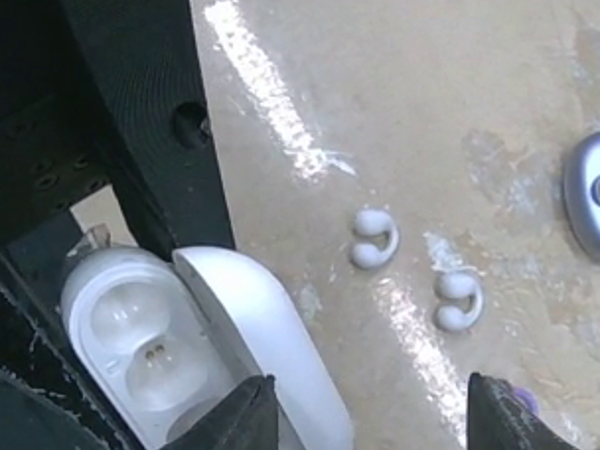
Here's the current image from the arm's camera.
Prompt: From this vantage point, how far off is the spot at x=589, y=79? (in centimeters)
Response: 39.2 centimeters.

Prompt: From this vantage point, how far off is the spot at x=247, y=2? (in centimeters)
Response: 39.5 centimeters.

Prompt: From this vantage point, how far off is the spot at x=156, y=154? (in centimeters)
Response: 13.9 centimeters.

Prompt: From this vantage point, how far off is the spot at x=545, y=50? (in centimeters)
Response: 39.4 centimeters.

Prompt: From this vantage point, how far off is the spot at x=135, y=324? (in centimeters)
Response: 15.1 centimeters.

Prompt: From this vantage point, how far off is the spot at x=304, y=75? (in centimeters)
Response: 38.8 centimeters.

